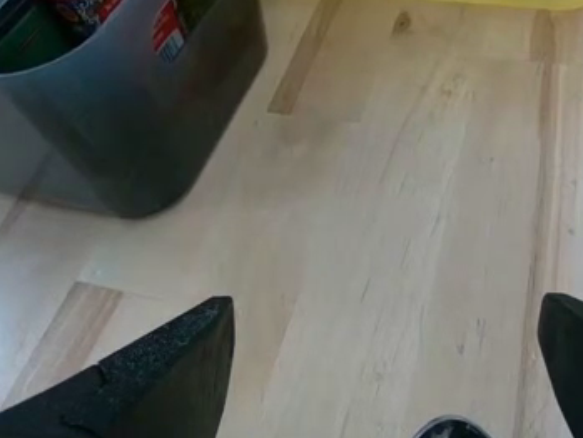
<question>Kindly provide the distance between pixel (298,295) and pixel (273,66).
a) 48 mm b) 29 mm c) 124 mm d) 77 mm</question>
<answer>c)</answer>
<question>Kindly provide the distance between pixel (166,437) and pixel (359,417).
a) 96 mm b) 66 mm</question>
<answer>a)</answer>
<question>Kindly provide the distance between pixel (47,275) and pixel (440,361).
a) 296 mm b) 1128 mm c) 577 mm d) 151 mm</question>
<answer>d)</answer>
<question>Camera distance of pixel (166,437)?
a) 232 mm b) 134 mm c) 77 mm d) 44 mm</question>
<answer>c)</answer>
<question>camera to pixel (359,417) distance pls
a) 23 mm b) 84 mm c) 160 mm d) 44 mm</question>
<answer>c)</answer>
